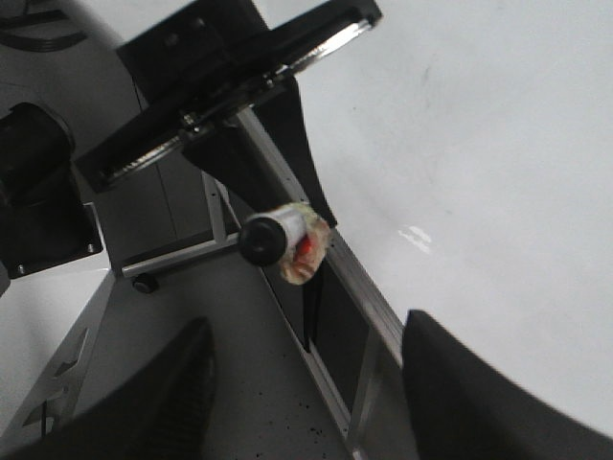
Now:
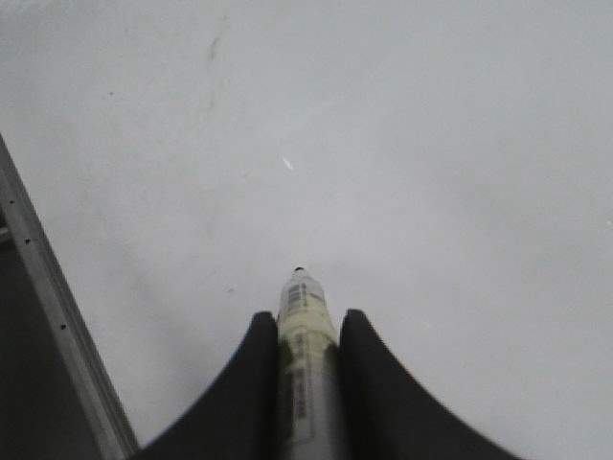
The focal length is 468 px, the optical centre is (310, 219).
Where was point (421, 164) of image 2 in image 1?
[579, 121]
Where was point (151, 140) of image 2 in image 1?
[384, 133]
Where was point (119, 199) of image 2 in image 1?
[363, 170]
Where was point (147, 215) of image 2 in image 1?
[383, 177]
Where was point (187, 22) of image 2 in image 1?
[407, 60]
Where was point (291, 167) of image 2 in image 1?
[487, 135]
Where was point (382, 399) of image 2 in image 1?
on the gripper
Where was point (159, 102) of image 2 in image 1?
[389, 109]
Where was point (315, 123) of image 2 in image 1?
[503, 107]
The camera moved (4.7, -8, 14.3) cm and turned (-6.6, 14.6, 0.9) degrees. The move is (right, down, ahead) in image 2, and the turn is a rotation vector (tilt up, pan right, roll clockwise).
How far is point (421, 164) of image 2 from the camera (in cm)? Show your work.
In image 1: (579, 121)
Lens distortion: small
With the camera's turn undone = (579, 121) rotated by (6.6, -14.6, -0.9) degrees = (441, 73)
Parallax in y = 73 - 164 = -91 px
Pixels from centre = 73 - 219 = -146 px
Depth = (focal length × move down - pixels from centre × move ahead) / parallax = (468 × (-8) - (-146) × 14.3) / (-91) = (-3744 - (-2087.8)) / (-91) = -1656.2 / (-91) = 18.2 cm
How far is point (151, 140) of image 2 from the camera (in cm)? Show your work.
In image 1: (384, 133)
Lens distortion: small
With the camera's turn undone = (384, 133) rotated by (6.6, -14.6, -0.9) degrees = (262, 76)
Parallax in x = 262 - 151 = 111 px
Pixels from centre = 262 - 310 = -48 px
Depth = (focal length × move right - pixels from centre × move ahead) / parallax = (468 × 4.7 - (-48) × 14.3) / 111 = (2199.6 - (-686.4)) / 111 = 2886 / 111 = 26.0 cm
